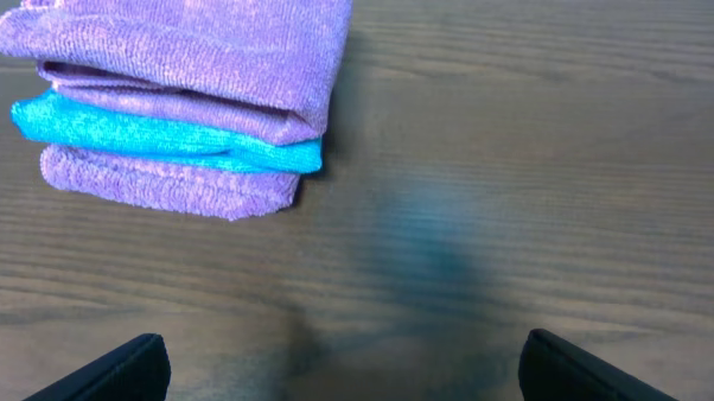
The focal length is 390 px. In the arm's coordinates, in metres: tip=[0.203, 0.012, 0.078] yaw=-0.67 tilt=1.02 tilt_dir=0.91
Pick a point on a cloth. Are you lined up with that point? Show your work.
Cloth: at (224, 64)
Spot straight below the gripper: (337, 398)
Offset right in the picture: about -0.048 m
Offset up in the picture: about 0.117 m
Picture right, in the arm's axes = (cos(yaw), sin(yaw)) = (cos(-0.67), sin(-0.67)) = (0.784, -0.621)
Picture up, in the arm's axes = (-sin(yaw), cos(yaw)) = (0.621, 0.784)
Move = offset right * picture right + offset up * picture up = -0.048 * (0.784, -0.621) + 0.117 * (0.621, 0.784) = (0.035, 0.122) m
Goal = tip + move = (0.203, 0.012) + (0.035, 0.122) = (0.238, 0.134) m
Distance to move = sqrt(0.035^2 + 0.122^2) = 0.127 m
Lined up (within 0.02 m)? 0.127 >= 0.02, so no
